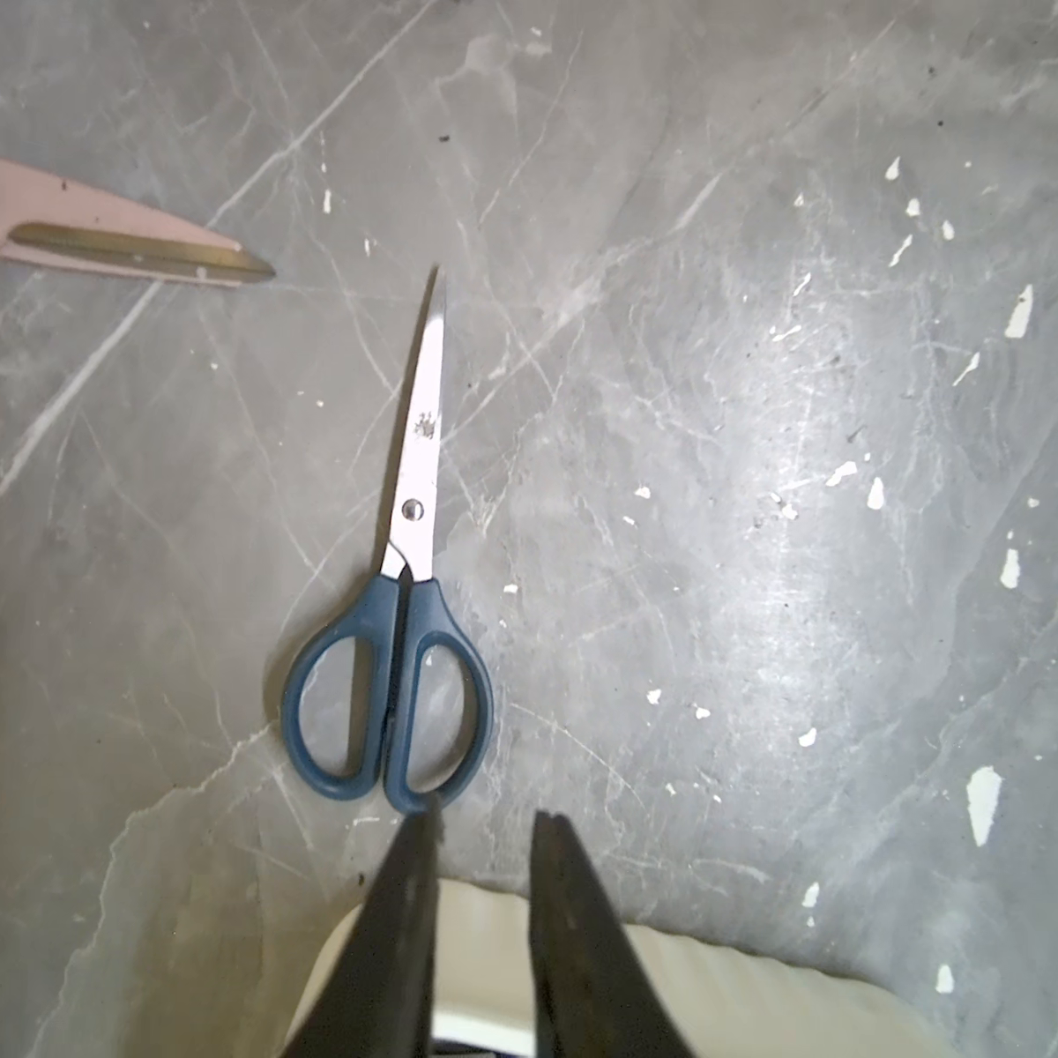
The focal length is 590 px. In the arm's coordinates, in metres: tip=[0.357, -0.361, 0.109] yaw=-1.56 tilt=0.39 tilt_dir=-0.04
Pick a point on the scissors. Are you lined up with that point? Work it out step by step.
Scissors: pixel (398, 619)
Going straight down, the gripper lands at: (471, 651)
Gap right in the picture ≈ -0.024 m
Gap up in the picture ≈ 0.009 m
Picture right, in the arm's axes = (cos(yaw), sin(yaw)) = (cos(-1.56), sin(-1.56)) = (0.011, -1.000)
Picture up, in the arm's axes = (-sin(yaw), cos(yaw)) = (1.000, 0.011)
Move = gap right × picture right + gap up × picture up = -0.024 × (0.011, -1.000) + 0.009 × (1.000, 0.011) = (0.009, 0.024) m
Target = tip + move = (0.357, -0.361) + (0.009, 0.024) = (0.366, -0.337) m
Length of the move = √(0.009² + 0.024²) = 0.026 m
Lined up (within 0.02 m)? 0.026 ≥ 0.02, so no
